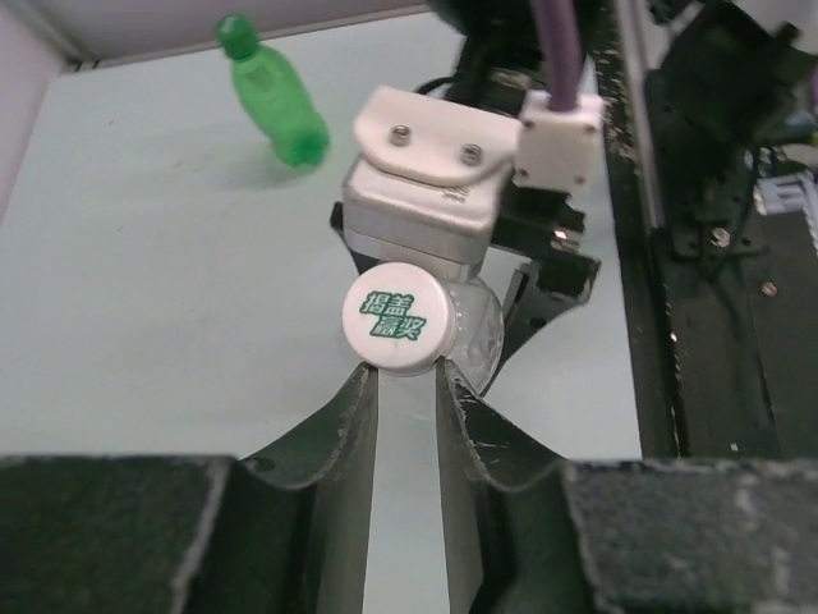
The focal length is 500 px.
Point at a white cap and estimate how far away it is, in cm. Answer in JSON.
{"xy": [399, 322], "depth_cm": 13.4}
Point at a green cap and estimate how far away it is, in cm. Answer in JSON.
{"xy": [237, 35], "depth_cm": 39.4}
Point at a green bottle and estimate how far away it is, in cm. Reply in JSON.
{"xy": [274, 96], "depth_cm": 45.0}
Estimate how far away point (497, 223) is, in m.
0.14
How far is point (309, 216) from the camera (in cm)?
51.3
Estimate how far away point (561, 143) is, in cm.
11.8
